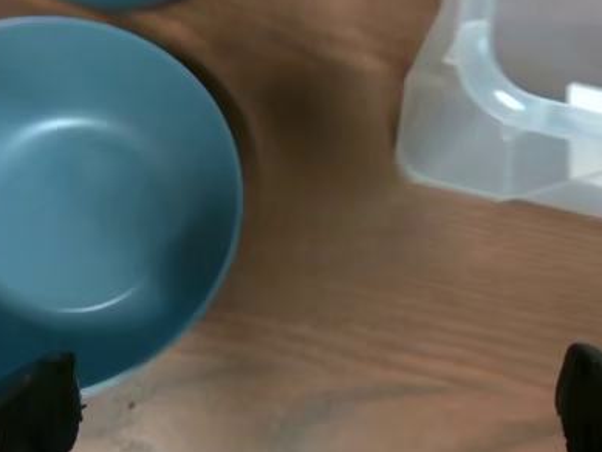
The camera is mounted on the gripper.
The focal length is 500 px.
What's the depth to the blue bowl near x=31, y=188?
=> From where the picture was taken, the blue bowl near x=31, y=188 is about 26.7 cm away.
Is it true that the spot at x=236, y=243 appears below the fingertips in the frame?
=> No.
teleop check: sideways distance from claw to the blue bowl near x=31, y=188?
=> The side offset from the fingertips to the blue bowl near x=31, y=188 works out to 14.8 cm to the left.
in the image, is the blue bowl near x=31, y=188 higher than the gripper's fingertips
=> Yes.
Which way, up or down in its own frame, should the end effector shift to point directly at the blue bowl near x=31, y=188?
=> To aim directly at the blue bowl near x=31, y=188, the end effector must shift, in its own frame, down.
